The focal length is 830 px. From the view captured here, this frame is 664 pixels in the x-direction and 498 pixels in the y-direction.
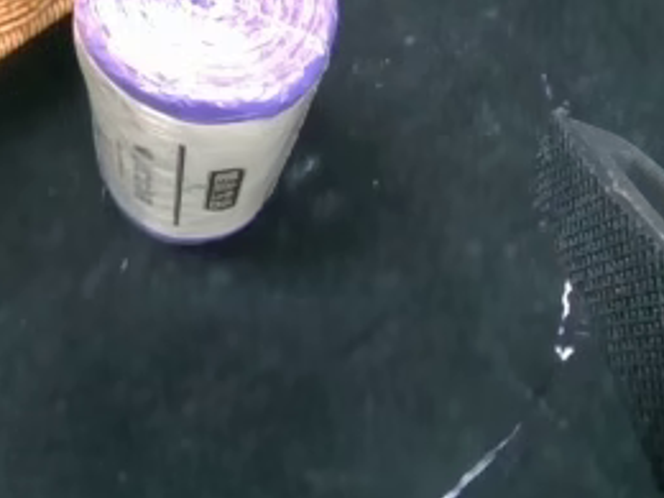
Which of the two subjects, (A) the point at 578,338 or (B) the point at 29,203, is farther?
(A) the point at 578,338

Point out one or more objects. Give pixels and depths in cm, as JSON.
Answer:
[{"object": "roll", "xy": [203, 49], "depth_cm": 18.7}]

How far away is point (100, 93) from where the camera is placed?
201 millimetres

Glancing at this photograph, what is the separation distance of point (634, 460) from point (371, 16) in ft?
0.610

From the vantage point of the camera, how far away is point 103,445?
0.266 m

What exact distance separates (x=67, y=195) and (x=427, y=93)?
144 millimetres

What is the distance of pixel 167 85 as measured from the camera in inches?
7.19

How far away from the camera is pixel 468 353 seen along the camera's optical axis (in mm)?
306

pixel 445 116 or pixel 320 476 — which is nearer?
pixel 320 476

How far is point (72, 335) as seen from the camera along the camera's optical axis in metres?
0.273

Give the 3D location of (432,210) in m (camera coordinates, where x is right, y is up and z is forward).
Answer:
(0.035, 0.015, 0.317)

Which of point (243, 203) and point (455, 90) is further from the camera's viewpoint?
point (455, 90)

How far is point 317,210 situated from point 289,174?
1.7cm

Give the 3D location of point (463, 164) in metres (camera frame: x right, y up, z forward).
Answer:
(0.048, 0.032, 0.326)

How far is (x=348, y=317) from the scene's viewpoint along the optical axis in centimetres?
29.9

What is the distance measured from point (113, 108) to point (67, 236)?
0.093 m

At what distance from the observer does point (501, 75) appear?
1.115 feet

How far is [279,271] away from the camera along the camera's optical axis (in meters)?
0.297
